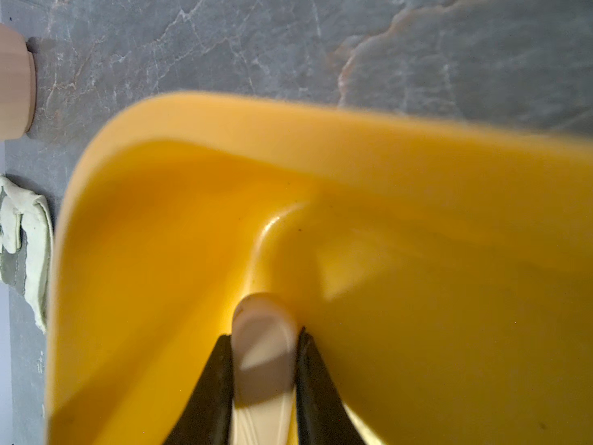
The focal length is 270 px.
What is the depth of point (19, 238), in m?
0.315
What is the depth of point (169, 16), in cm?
13.5
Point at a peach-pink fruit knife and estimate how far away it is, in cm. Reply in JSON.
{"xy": [261, 340], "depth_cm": 7.9}
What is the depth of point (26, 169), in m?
0.302
